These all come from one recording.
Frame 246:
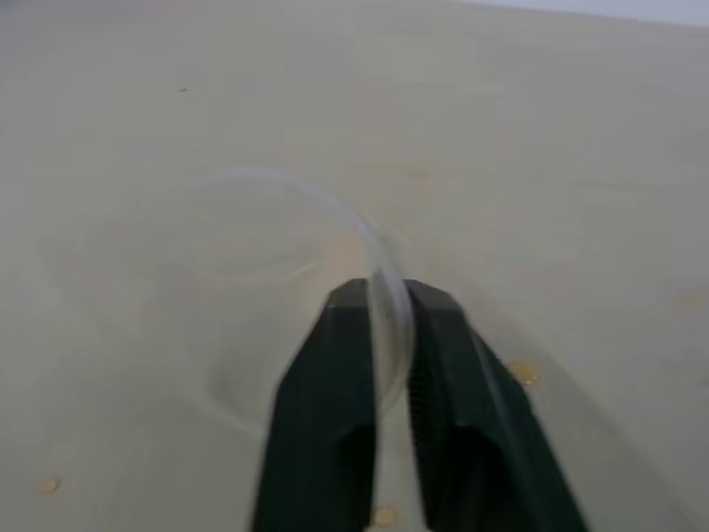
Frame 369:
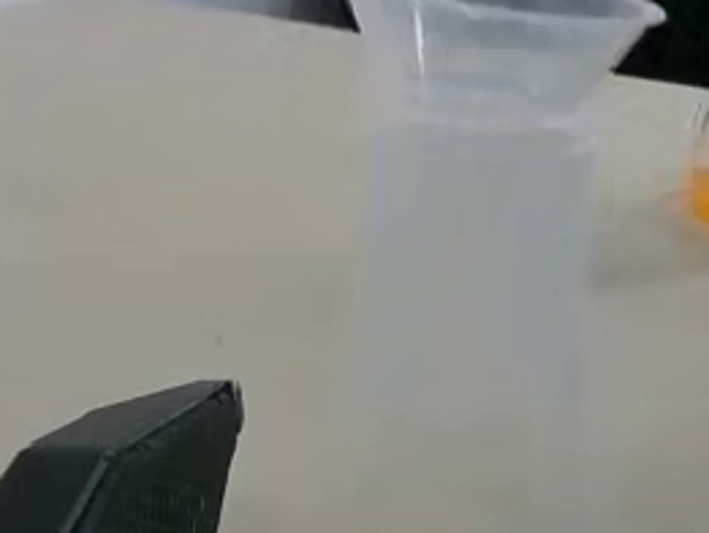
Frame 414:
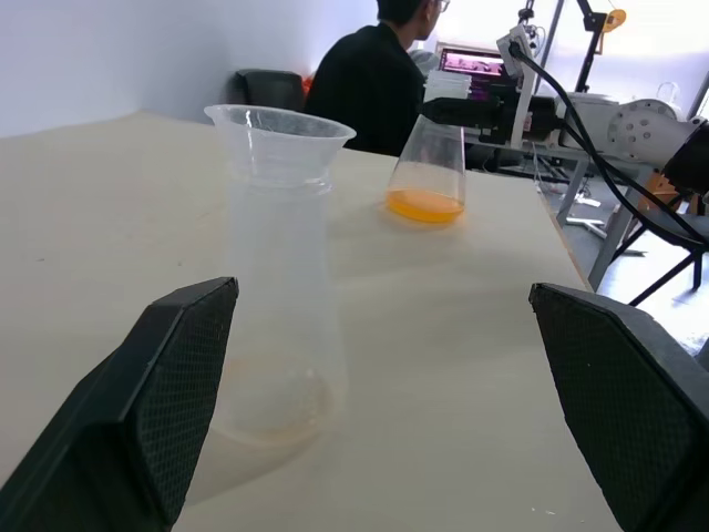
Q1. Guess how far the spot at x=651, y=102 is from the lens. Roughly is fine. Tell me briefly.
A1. Maybe 37 cm.

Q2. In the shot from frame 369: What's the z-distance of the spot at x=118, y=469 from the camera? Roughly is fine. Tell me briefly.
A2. Roughly 8 cm from the viewpoint.

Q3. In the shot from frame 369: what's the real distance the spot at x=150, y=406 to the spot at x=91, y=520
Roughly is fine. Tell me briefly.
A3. About 2 cm.

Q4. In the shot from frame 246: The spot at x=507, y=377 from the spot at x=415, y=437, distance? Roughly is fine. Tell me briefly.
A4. Around 2 cm, point to point.

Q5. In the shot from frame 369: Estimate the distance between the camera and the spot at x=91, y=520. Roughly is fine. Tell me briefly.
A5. About 7 cm from the camera.

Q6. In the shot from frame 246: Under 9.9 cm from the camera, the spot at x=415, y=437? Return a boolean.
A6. true

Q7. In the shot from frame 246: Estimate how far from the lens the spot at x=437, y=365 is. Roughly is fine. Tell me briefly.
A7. The depth is 7 cm.

